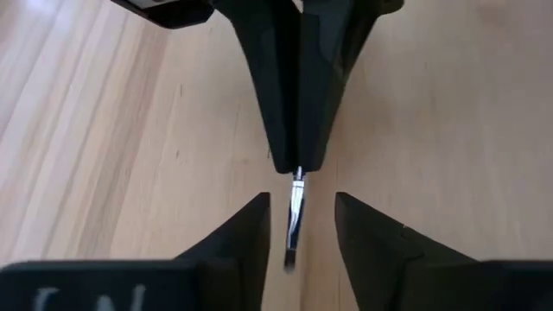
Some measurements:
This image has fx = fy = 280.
Can you tell me the distance from the gripper's fingers to the thin dark makeup brush at x=295, y=215? (Unit: cm) Roughly is fine.
1cm

I want to point straight at the silver ferrule at x=297, y=176. In my camera view, up or down?
up

